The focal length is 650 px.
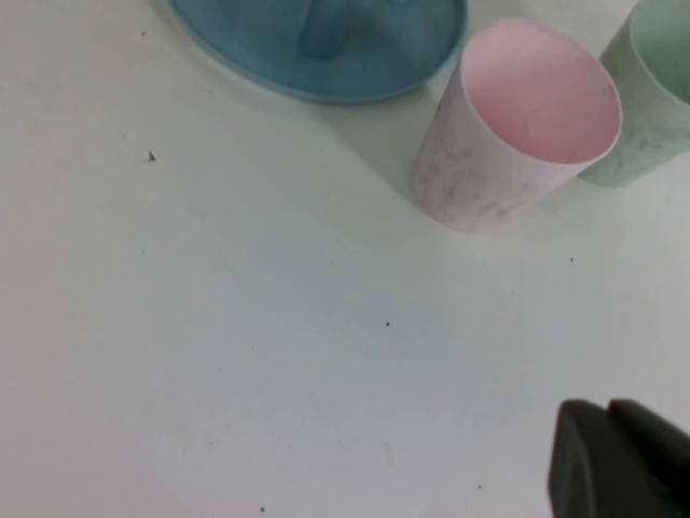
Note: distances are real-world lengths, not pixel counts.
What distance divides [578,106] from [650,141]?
0.167 feet

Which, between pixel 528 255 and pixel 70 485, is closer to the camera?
pixel 70 485

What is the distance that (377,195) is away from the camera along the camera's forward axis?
0.34 metres

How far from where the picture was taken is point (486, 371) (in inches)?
12.65

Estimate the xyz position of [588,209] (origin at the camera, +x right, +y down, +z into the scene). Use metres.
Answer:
(0.141, -0.036, 0.380)

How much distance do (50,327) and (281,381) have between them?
10.0 centimetres

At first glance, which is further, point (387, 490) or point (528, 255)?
point (528, 255)

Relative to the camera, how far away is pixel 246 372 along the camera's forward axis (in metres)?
0.29

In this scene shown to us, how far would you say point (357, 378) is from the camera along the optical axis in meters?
0.30

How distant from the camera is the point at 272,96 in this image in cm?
35.0

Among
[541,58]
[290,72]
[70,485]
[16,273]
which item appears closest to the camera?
[70,485]

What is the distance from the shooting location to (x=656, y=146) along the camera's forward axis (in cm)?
33.8

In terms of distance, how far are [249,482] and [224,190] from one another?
0.452 ft

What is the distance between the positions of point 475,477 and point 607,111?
17.7 centimetres

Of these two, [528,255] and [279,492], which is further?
[528,255]

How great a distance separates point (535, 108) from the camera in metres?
0.33

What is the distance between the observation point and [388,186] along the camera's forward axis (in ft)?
1.14

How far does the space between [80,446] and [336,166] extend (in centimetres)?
18.0

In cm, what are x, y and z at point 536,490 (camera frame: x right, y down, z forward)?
(8.9, 10.1, 30.5)

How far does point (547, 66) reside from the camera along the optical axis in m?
0.31

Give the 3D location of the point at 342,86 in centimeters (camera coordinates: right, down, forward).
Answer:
(0.0, -10.2, 36.0)

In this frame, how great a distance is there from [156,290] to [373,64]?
0.596 ft

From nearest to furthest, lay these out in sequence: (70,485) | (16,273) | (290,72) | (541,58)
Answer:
(70,485), (16,273), (541,58), (290,72)
